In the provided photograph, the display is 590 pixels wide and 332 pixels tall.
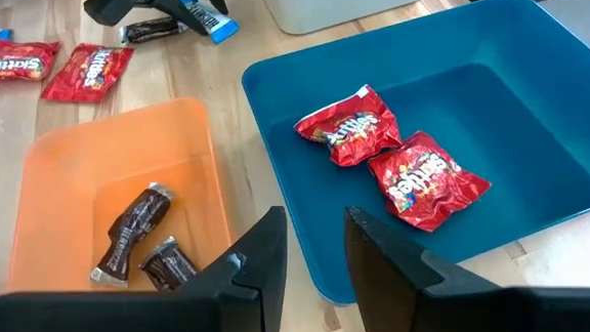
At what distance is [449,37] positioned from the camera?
0.301 m

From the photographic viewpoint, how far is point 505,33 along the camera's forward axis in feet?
0.994

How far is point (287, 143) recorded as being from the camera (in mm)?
297

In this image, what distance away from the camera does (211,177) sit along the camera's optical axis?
0.285 metres

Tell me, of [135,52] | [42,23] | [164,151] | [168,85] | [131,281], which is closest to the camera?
[131,281]

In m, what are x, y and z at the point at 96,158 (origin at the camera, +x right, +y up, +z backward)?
(-0.159, 0.006, -0.264)

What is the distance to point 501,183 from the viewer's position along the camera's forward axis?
0.266 meters

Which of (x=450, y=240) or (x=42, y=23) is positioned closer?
(x=450, y=240)

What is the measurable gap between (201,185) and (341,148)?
121 mm

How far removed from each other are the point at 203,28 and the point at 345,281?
0.996 feet

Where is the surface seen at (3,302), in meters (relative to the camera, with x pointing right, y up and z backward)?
(-0.029, -0.014, -0.033)

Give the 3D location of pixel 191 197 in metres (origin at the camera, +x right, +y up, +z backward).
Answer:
(-0.086, -0.026, -0.276)

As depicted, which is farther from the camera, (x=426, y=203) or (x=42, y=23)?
(x=42, y=23)

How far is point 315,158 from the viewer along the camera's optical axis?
0.288 metres

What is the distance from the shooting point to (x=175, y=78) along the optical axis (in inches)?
13.71

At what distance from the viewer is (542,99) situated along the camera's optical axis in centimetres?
29.1

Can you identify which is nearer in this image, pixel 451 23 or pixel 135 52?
pixel 451 23

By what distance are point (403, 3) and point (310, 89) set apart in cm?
18.4

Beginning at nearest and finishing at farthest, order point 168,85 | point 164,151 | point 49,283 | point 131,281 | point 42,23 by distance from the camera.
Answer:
1. point 49,283
2. point 131,281
3. point 164,151
4. point 168,85
5. point 42,23

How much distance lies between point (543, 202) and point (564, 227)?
0.073 ft

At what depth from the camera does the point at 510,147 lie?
0.283 m

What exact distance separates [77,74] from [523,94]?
1.452ft

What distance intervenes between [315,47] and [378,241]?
216mm
